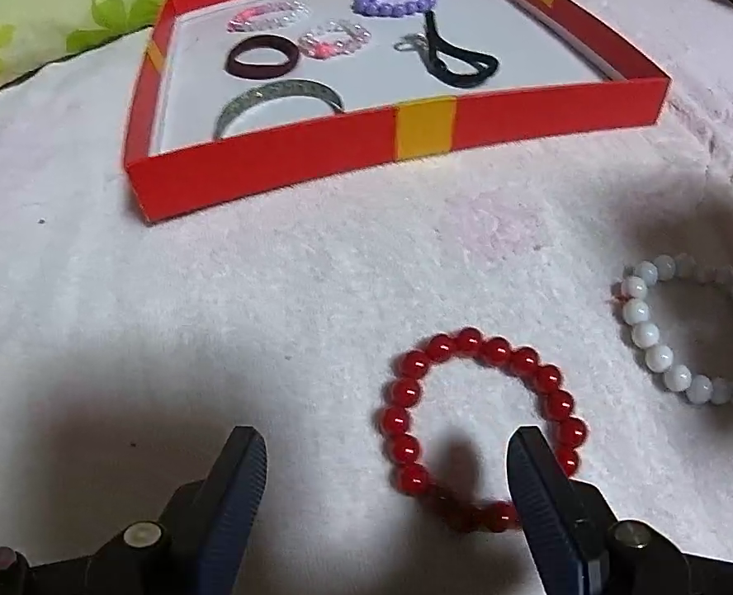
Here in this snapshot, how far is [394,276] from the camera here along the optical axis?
7.10 inches

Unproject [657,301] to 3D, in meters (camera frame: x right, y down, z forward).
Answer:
(0.107, 0.001, 0.164)

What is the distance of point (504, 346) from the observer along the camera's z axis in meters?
0.153

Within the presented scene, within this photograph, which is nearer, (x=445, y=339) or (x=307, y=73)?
(x=445, y=339)

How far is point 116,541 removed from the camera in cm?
7.0

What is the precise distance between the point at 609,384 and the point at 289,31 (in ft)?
0.956

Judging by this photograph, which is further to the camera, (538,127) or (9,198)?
(9,198)

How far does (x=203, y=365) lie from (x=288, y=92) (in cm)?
15.6

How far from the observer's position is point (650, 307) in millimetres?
163

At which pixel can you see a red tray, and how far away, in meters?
(301, 157), 0.202 meters

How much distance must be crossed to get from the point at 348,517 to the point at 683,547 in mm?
102

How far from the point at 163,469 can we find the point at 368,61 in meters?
0.235

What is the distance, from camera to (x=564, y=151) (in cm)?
21.7

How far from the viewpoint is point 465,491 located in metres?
0.134

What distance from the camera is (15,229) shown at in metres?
0.219

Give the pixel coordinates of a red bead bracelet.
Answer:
(477, 430)

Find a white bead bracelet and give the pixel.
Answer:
(696, 331)

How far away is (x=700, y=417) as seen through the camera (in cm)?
13.9

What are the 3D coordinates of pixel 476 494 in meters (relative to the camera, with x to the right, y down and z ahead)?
(0.031, 0.056, 0.134)

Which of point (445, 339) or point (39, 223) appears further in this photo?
point (39, 223)
